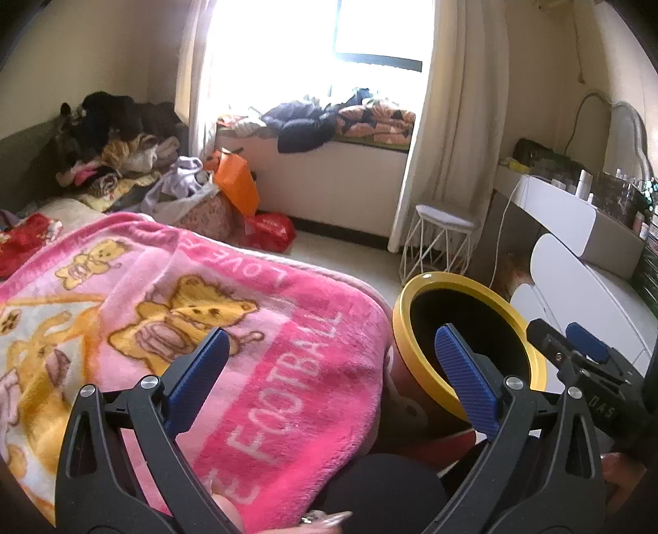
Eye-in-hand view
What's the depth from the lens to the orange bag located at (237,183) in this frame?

~1.42 metres

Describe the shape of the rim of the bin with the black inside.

Round

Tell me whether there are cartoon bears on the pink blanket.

Yes, the pink blanket has cartoon bears on it.

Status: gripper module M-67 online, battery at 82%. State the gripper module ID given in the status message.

M-67

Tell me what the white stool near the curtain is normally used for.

Sitting on

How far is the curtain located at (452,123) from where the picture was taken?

~1.08 metres

